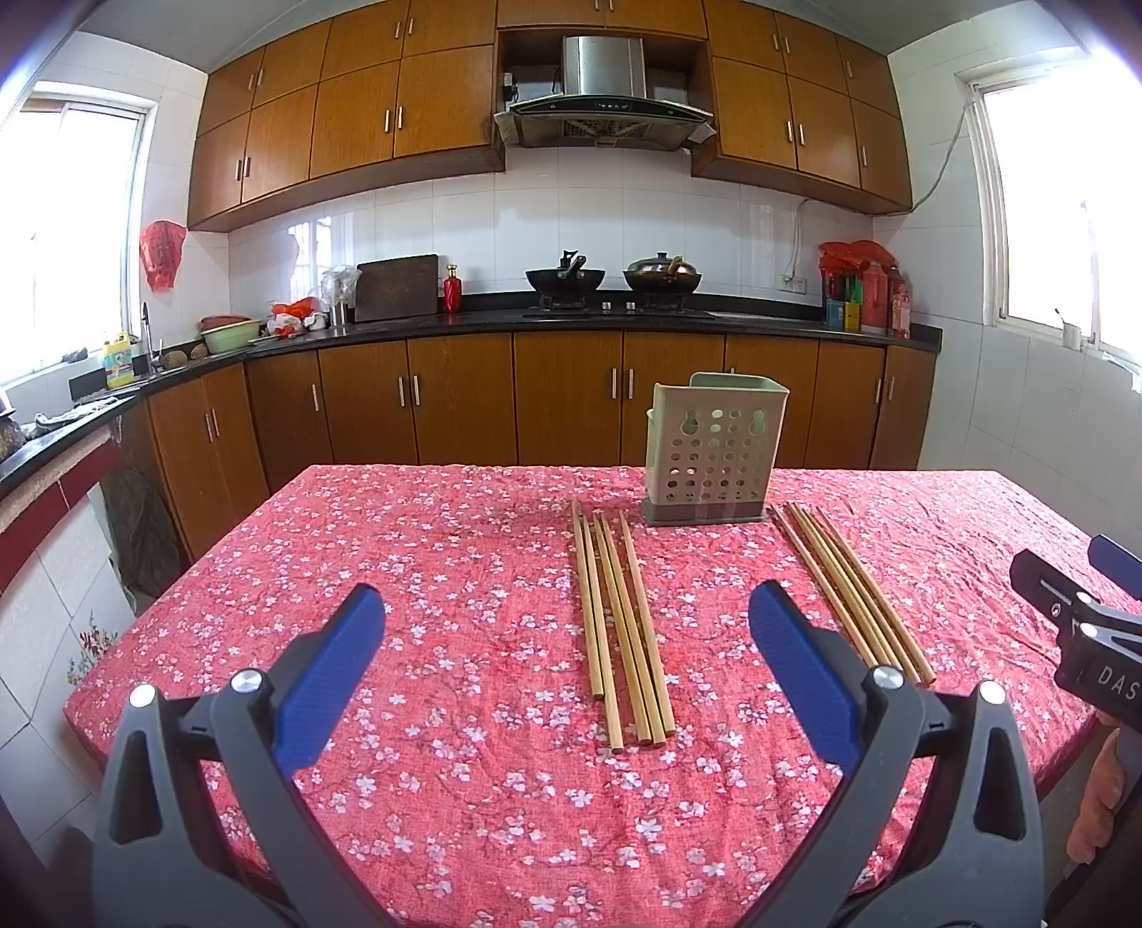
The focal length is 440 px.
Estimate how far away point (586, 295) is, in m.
1.70
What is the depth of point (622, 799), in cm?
17.8
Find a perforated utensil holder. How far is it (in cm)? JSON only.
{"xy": [715, 430], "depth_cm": 40.8}
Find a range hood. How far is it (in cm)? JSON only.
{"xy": [604, 108], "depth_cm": 128.9}
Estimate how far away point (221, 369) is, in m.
1.31
